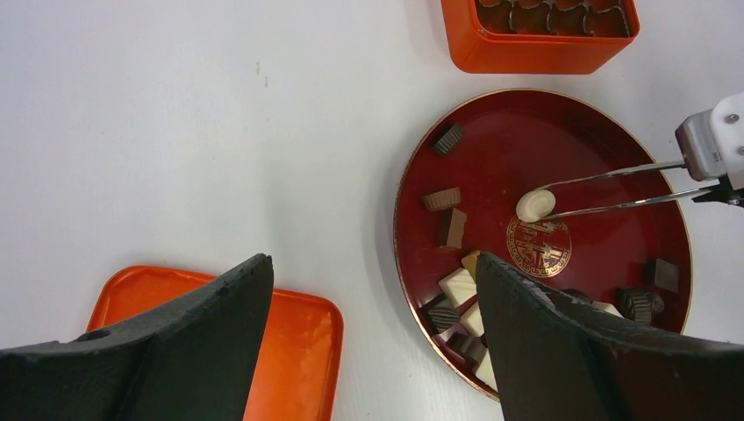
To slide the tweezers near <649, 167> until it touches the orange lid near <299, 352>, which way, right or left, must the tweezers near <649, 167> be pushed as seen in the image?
Left.
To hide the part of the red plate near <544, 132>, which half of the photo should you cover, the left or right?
Right.
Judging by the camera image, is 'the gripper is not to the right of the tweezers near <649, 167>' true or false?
True.
